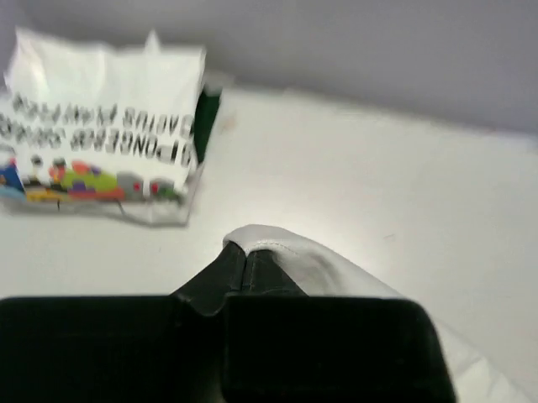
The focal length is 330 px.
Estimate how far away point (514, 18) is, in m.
0.324
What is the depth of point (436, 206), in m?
0.429
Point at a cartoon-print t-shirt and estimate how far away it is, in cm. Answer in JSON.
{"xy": [65, 153], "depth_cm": 35.7}
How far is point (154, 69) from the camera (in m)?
0.409
